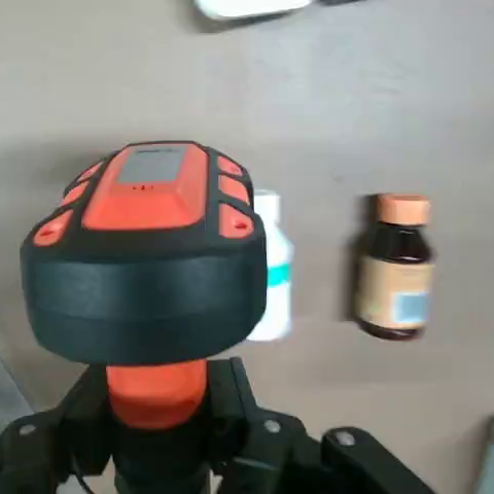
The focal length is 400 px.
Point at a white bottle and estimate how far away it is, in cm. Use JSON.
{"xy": [274, 326], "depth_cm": 28.1}
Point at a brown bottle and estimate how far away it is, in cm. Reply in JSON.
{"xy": [395, 275], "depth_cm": 27.0}
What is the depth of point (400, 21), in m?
0.256
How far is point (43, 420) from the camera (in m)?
0.105
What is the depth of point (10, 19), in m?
0.252
